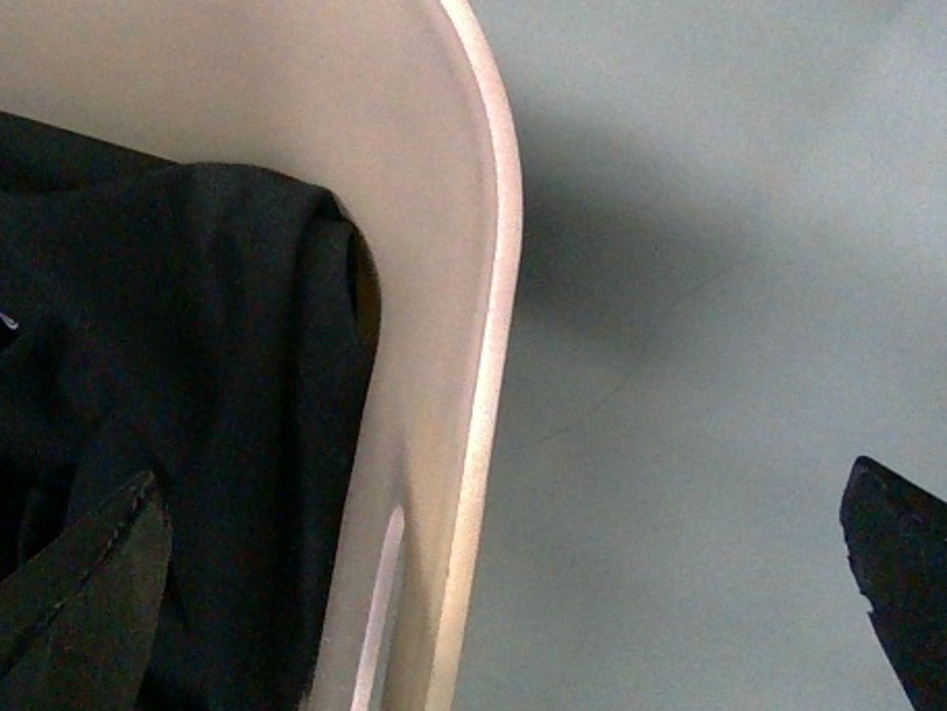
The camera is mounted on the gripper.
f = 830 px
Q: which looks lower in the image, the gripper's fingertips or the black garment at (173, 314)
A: the gripper's fingertips
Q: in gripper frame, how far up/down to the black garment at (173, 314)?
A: down by 1.7in
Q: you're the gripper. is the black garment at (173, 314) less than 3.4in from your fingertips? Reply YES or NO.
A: NO
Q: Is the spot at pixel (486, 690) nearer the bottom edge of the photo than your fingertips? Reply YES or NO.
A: YES
